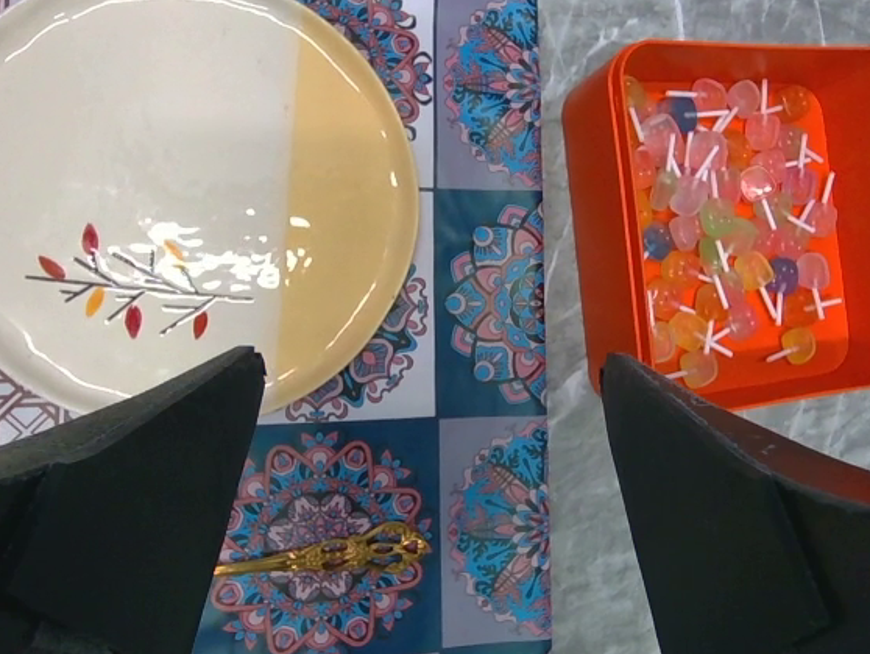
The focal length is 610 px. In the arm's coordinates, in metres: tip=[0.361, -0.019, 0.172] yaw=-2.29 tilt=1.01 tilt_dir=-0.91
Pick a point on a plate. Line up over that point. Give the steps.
Plate: pixel (187, 184)
Going straight down, the gripper lands at: (355, 361)
Gap right in the image ≈ -0.079 m
Gap up in the image ≈ 0.080 m
Image right, in the arm's axes = (cos(yaw), sin(yaw)) = (cos(-2.29), sin(-2.29)) = (-0.659, -0.752)
Image up, in the arm's axes = (-sin(yaw), cos(yaw)) = (0.752, -0.659)
Move = gap right × image right + gap up × image up = -0.079 × (-0.659, -0.752) + 0.080 × (0.752, -0.659) = (0.112, 0.007) m
New position = tip + move = (0.361, -0.019) + (0.112, 0.007) = (0.473, -0.012) m
Distance to move = √(0.112² + 0.007²) = 0.112 m
Already lined up (within 0.02 m)? 0.112 ≥ 0.02, so no
